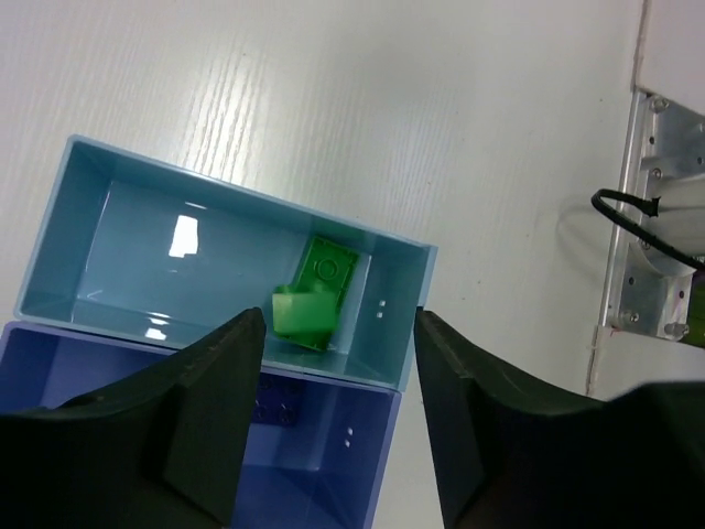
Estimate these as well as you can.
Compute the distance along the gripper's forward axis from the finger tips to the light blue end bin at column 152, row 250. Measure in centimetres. 7.7
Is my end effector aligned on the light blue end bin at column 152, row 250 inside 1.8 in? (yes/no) no
